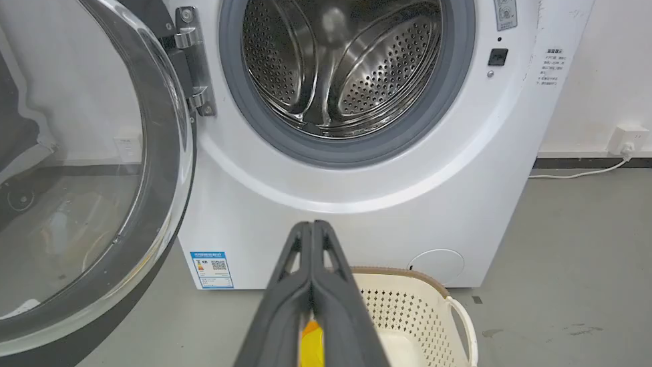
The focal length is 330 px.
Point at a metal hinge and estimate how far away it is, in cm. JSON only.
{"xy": [188, 57], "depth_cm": 42.4}
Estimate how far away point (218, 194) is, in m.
0.54
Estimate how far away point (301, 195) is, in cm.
56.1
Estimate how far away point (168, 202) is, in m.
0.33
